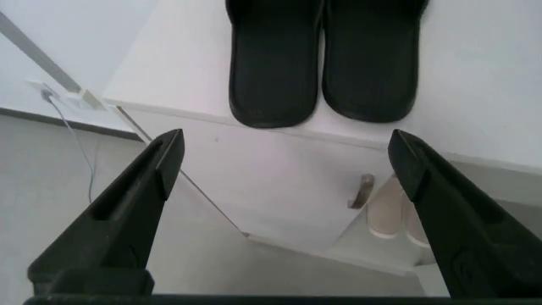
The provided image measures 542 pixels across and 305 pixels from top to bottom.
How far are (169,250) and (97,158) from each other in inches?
21.66

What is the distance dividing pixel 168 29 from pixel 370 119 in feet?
0.804

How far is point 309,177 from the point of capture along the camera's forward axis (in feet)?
1.138

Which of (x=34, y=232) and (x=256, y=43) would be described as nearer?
(x=256, y=43)

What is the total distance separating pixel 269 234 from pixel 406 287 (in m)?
0.541

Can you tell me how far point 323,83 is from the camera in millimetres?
266

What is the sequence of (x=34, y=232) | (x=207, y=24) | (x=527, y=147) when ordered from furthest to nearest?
1. (x=34, y=232)
2. (x=207, y=24)
3. (x=527, y=147)

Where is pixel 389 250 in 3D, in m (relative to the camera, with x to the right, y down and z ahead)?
(0.372, 0.306, 0.861)

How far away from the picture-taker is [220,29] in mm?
312

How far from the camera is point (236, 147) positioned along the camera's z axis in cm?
30.9

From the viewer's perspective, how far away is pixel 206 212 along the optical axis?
3.637 ft

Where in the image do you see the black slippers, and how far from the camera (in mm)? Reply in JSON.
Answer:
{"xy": [275, 69], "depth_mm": 269}

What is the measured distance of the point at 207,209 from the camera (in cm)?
111.3

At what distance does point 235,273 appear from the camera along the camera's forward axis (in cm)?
102.2

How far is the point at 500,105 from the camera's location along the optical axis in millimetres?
242

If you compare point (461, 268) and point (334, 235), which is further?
point (334, 235)

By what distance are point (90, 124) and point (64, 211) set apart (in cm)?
38.4

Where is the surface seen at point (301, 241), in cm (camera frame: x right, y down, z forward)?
(9.4, 27.3, 84.3)
